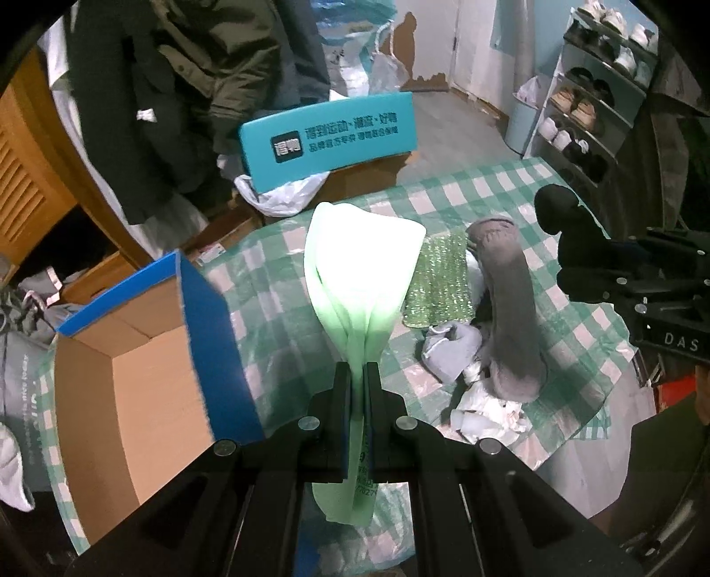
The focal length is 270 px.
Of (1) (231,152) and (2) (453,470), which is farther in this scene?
(1) (231,152)

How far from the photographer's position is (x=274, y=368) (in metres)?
0.259

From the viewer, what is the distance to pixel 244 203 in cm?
68.8

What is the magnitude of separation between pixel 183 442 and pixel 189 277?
0.185 metres

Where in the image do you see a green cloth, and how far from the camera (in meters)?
(359,275), 0.139 meters

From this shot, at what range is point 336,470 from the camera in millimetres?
61

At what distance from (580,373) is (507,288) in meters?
0.168

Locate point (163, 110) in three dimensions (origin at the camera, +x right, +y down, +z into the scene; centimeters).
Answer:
(-33.7, -33.4, 30.3)

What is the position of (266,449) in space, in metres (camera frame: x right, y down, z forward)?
(-0.024, 0.042, 0.064)

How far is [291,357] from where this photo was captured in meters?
0.259

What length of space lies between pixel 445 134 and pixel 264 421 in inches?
53.17

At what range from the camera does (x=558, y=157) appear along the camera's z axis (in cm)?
84.5

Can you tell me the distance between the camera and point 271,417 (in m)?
0.241

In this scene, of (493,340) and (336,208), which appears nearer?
(336,208)

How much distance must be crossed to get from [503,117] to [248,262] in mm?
1741

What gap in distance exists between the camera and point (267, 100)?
0.375 meters

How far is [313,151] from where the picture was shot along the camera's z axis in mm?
433

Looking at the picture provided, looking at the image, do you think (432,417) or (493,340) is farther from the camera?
(432,417)
